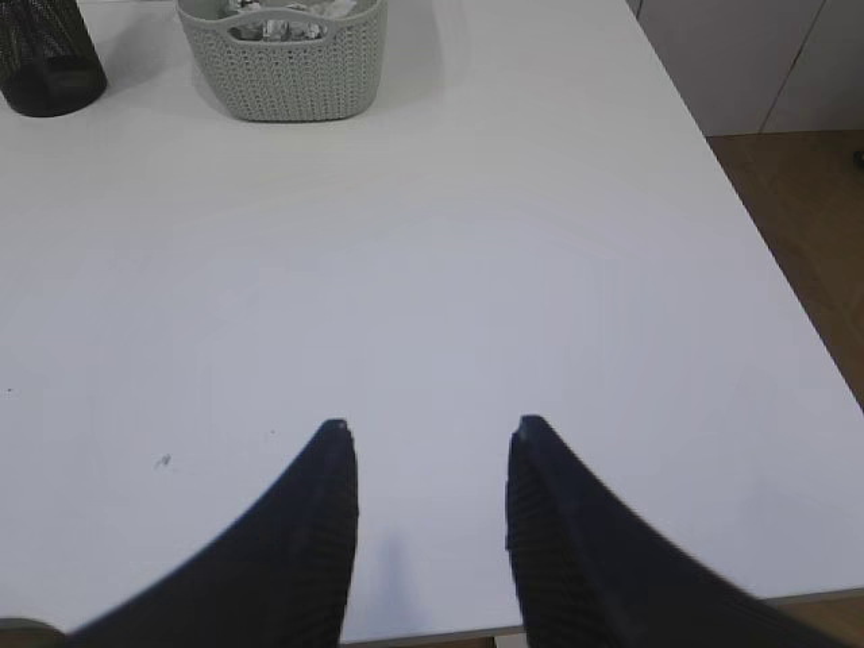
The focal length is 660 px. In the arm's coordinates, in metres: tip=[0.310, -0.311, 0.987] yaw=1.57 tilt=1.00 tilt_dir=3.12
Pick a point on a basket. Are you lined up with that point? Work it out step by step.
Basket: pixel (285, 56)
Spot straight below the gripper: (410, 616)
Error right in the picture ≈ -0.090 m
Error up in the picture ≈ 0.365 m
Picture right, in the arm's axes = (cos(yaw), sin(yaw)) = (cos(1.57), sin(1.57)) = (0.001, 1.000)
Picture up, in the arm's axes = (-sin(yaw), cos(yaw)) = (-1.000, 0.001)
Move = error right × picture right + error up × picture up = -0.090 × (0.001, 1.000) + 0.365 × (-1.000, 0.001) = (-0.365, -0.090) m
Goal = tip + move = (0.310, -0.311) + (-0.365, -0.090) = (-0.055, -0.401) m
Length of the move = √((-0.365)² + (-0.090)²) = 0.376 m
Lined up (within 0.02 m)? 0.376 ≥ 0.02, so no
